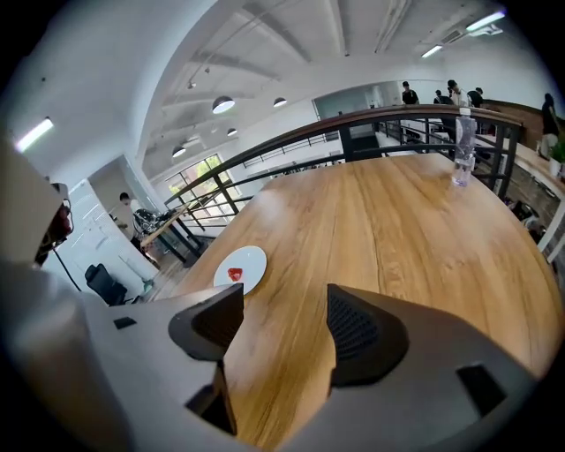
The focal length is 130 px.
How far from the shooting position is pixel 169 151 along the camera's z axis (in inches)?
141.03

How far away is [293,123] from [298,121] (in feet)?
0.757

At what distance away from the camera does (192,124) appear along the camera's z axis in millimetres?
3533

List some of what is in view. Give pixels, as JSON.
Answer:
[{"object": "plate", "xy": [250, 261]}, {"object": "water bottle", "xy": [462, 150]}]

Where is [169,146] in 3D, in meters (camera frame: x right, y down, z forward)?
(-3.971, -2.909, 3.451)

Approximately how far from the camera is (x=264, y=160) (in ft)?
19.597

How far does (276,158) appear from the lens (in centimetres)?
569.1

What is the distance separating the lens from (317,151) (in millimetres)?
4784

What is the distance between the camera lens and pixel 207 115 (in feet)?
11.728

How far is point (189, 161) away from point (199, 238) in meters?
4.268

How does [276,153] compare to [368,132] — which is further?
[276,153]

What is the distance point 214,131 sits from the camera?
445.6 cm

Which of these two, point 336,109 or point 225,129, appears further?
point 225,129

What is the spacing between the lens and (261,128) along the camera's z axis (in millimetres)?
5007

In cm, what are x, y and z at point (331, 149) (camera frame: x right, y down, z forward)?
(189.9, -302.3, 453.3)

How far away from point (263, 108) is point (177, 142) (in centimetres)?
350.5

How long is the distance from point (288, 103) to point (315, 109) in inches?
42.18
